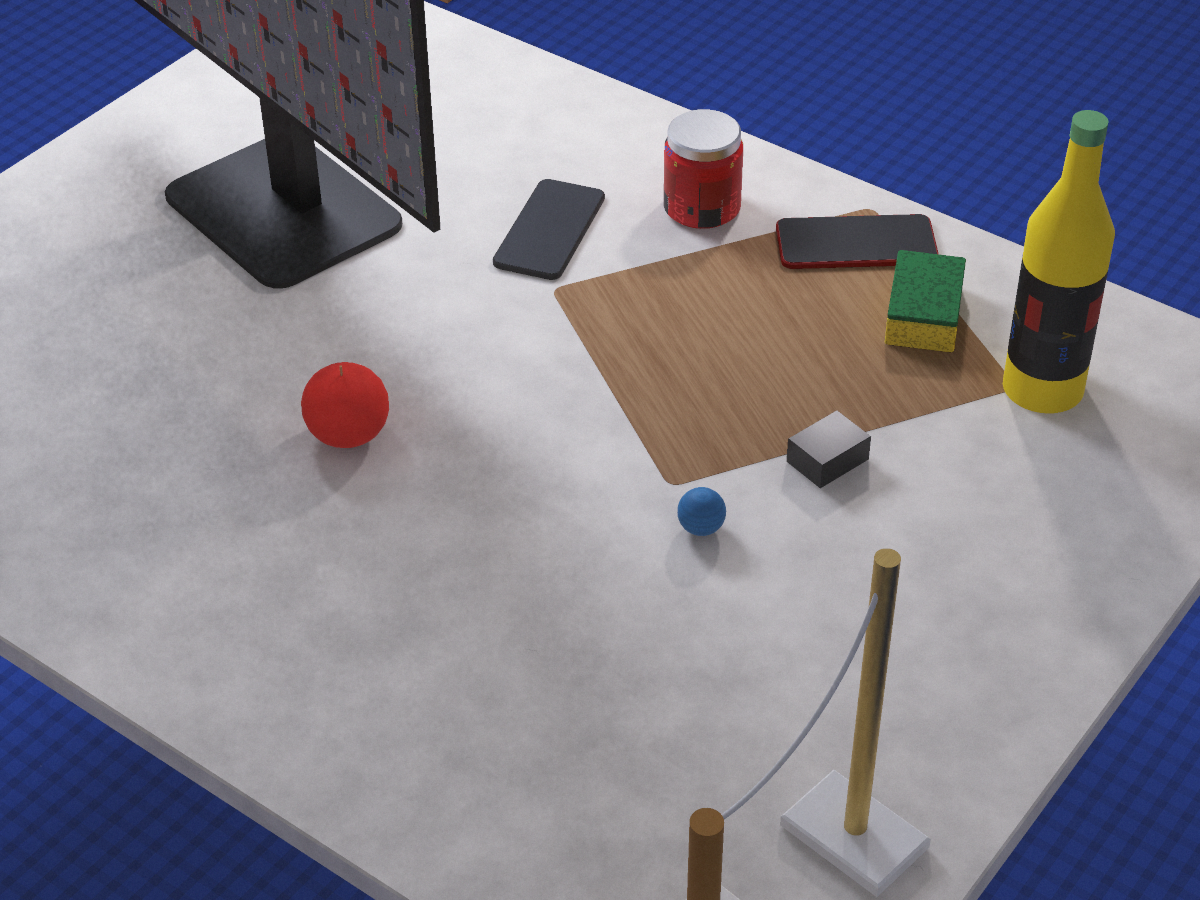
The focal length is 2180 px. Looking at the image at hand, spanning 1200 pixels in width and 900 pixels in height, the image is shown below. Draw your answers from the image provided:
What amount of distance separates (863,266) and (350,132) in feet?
1.73

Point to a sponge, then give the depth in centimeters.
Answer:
(925, 301), 208.0 centimeters

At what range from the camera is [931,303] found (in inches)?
81.80

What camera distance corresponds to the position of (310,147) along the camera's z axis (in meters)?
2.19

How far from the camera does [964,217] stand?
336.7 cm

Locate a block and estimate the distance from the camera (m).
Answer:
(828, 449), 1.946 m

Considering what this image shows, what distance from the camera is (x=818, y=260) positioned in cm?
217.5

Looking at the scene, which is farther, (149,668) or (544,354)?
(544,354)

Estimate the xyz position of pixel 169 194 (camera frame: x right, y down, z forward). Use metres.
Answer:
(-0.446, -0.265, 2.262)

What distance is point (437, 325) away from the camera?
83.50 inches

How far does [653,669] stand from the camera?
1799 mm

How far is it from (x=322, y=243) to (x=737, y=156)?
42.7 cm

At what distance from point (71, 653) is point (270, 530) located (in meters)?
0.21

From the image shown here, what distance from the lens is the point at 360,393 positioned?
195.0cm

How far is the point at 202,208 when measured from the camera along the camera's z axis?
2244 mm

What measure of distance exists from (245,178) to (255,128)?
10.5cm

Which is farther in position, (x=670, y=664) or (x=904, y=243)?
(x=904, y=243)

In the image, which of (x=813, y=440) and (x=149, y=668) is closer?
(x=149, y=668)

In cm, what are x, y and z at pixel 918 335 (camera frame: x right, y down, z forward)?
(30.3, -10.9, 207.6)
